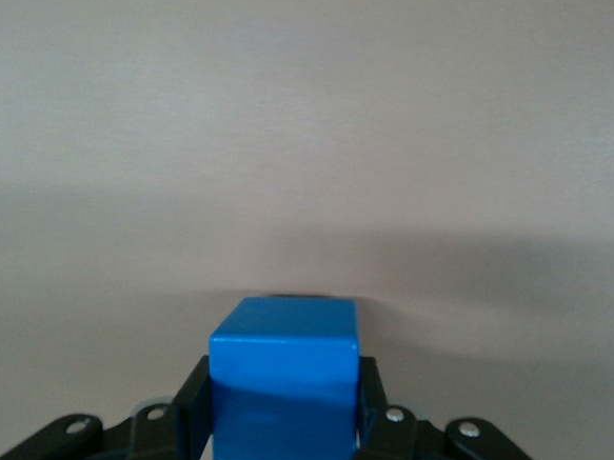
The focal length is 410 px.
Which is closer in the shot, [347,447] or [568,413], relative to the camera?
[347,447]

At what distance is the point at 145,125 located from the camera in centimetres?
19.5

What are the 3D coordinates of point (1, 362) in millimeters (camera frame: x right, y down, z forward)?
(-165, 72, 222)

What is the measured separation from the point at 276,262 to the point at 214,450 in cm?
8.5

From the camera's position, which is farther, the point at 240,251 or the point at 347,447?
the point at 240,251

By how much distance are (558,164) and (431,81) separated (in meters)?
0.07

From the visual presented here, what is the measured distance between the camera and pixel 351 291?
0.19 metres

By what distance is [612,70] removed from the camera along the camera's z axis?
16.8 centimetres

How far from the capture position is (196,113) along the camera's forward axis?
0.629 ft

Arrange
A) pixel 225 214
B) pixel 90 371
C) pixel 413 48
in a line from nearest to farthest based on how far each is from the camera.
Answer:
pixel 413 48 → pixel 225 214 → pixel 90 371

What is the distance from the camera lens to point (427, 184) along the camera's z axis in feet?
0.60

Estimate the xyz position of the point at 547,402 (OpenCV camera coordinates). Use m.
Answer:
(0.115, 0.083, 0.190)

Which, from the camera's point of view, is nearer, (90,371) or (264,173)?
(264,173)

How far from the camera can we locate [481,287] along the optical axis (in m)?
0.19

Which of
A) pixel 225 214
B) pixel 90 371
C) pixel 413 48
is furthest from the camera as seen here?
pixel 90 371

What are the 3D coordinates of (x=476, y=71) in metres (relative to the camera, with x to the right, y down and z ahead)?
(0.074, -0.069, 0.175)

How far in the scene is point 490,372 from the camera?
0.628 feet

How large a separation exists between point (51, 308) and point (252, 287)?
0.11 meters

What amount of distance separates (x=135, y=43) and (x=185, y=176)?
0.07 metres

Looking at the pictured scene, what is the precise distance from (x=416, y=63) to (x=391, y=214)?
67 millimetres

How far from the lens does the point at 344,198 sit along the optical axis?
0.619 feet

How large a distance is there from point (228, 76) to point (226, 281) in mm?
97

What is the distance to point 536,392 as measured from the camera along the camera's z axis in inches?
7.49
